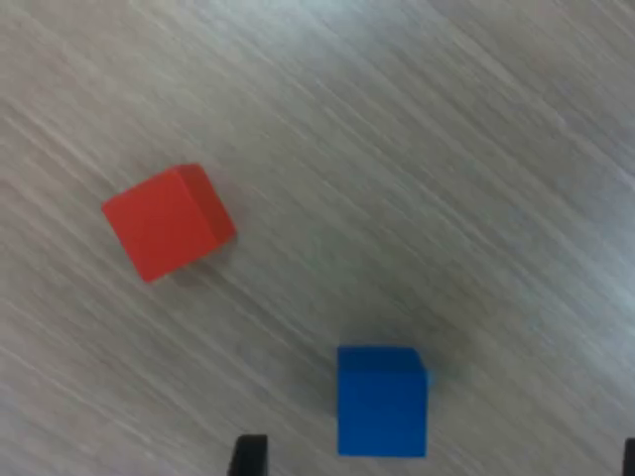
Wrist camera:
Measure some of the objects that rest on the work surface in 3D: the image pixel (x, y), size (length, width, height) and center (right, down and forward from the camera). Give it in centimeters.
1. red cube: [175, 217]; [2.6, 2.5, 2.8]; [-4.2, -0.6, 18.1] cm
2. blue cube: [383, 391]; [2.5, 2.5, 2.7]; [1.9, 4.8, 18.6] cm

